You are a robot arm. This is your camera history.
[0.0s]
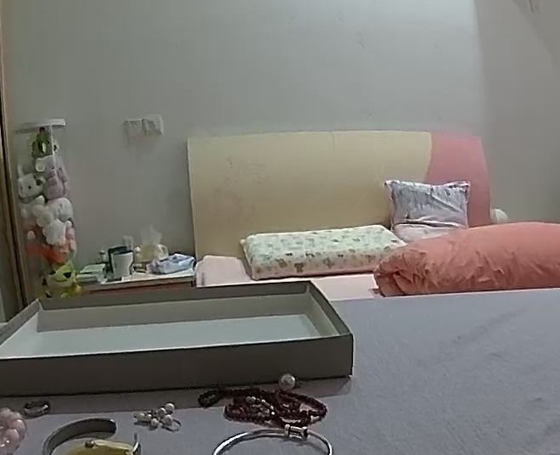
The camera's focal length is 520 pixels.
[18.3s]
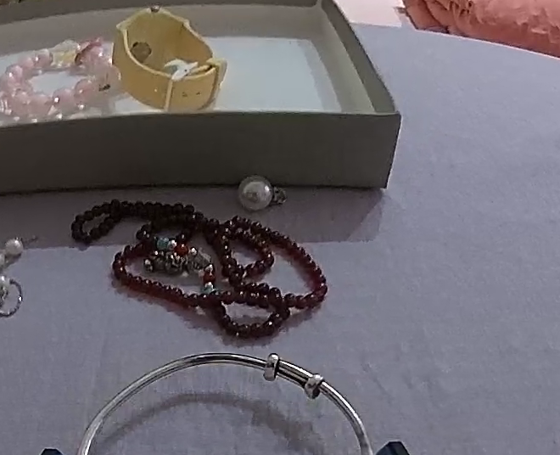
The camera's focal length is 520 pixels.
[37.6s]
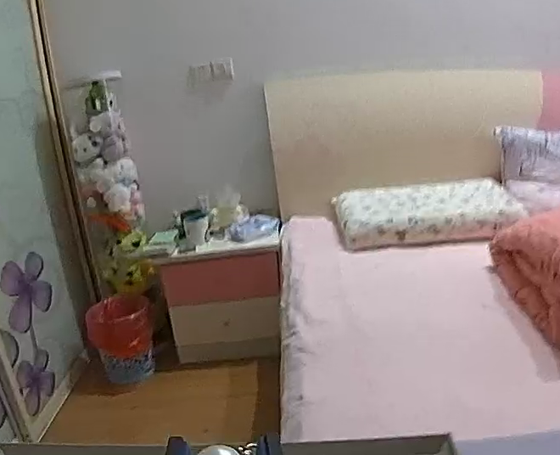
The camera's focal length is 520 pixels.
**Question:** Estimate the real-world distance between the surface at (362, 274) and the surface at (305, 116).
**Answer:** The actual distance between the surface at (362, 274) and the surface at (305, 116) is close to 0.80m.

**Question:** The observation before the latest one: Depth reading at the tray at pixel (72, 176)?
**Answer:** The tray at pixel (72, 176) lies at roughly 0.20m from the camera.

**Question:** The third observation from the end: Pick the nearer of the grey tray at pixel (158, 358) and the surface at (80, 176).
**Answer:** When the grey tray at pixel (158, 358) and the surface at (80, 176) are compared by distance to the camera, the closer is the grey tray at pixel (158, 358).

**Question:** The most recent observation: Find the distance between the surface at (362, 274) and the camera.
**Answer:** Measured from the camera, the surface at (362, 274) is 1.50m away.

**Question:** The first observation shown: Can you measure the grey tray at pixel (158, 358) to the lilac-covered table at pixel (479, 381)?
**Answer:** Measured in 3D, the distance from the grey tray at pixel (158, 358) to the lilac-covered table at pixel (479, 381) is 0.25m.

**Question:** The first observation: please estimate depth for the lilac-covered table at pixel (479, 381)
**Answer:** Along the camera's viewing axis, the lilac-covered table at pixel (479, 381) is 0.38m out.

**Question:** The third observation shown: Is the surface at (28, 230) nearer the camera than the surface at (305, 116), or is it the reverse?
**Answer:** Between the surface at (28, 230) and the surface at (305, 116), the one that comes first in depth is the surface at (28, 230).

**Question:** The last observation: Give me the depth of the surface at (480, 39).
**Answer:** Looking through the camera, the surface at (480, 39) is about 2.01m away.

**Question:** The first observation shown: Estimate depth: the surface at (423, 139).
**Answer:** The surface at (423, 139) lies at roughly 2.51m from the camera.

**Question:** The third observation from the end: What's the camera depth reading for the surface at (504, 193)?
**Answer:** The distance between the camera and the surface at (504, 193) comes out to 2.65m.

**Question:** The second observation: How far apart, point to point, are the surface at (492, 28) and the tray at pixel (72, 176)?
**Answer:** From the surface at (492, 28) to the tray at pixel (72, 176) it is 1.04m.

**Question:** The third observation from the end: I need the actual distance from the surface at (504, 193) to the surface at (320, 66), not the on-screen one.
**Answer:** Going straight from the surface at (504, 193) to the surface at (320, 66) covers 1.17m.

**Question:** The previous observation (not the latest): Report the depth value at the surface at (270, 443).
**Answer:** The photo places the surface at (270, 443) at a depth of 0.13m.

